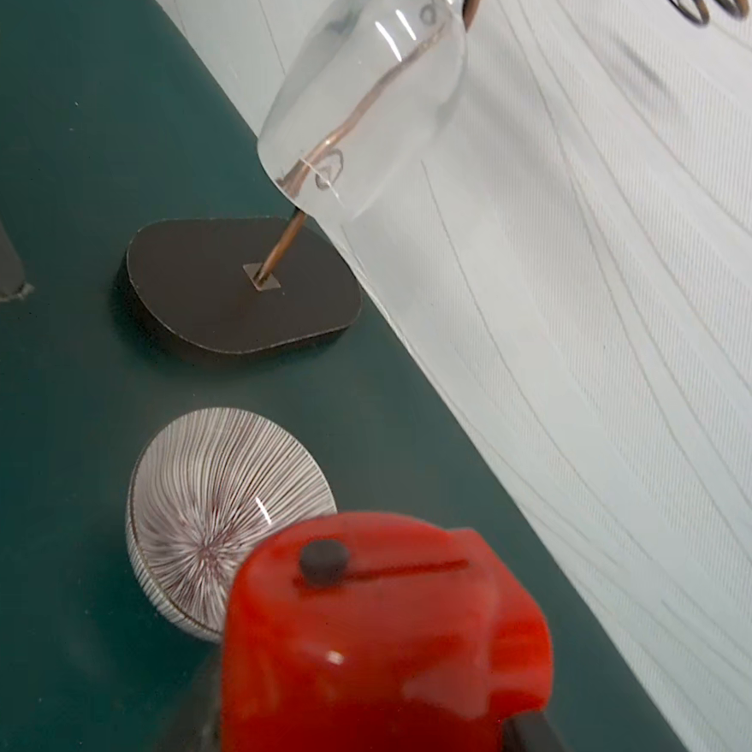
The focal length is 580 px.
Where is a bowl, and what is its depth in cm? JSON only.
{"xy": [210, 488], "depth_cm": 32.1}
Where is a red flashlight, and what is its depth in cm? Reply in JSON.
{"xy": [353, 621], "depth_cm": 7.0}
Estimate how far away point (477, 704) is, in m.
0.07
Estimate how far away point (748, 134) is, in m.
0.38
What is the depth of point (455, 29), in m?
0.23
